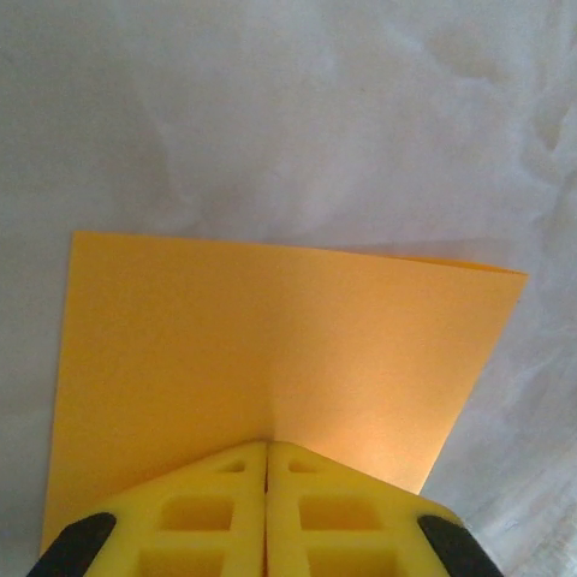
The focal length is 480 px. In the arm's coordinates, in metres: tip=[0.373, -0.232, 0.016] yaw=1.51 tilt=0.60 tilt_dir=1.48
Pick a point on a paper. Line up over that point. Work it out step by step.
Paper: at (204, 348)
Going straight down, the gripper lands at: (263, 461)
Offset right in the image ~ -0.012 m
Offset up in the image ~ 0.032 m
Image right, in the arm's axes = (cos(yaw), sin(yaw)) = (cos(1.51), sin(1.51)) = (0.061, 0.998)
Image up, in the arm's axes = (-sin(yaw), cos(yaw)) = (-0.998, 0.061)
Move = offset right * image right + offset up * image up = -0.012 * (0.061, 0.998) + 0.032 * (-0.998, 0.061) = (-0.033, -0.010) m
Target = tip + move = (0.373, -0.232) + (-0.033, -0.010) = (0.340, -0.242) m
Length of the move = sqrt((-0.033)**2 + (-0.010)**2) = 0.034 m
Lined up before moving (within 0.02 m)? 0.034 >= 0.02, so no
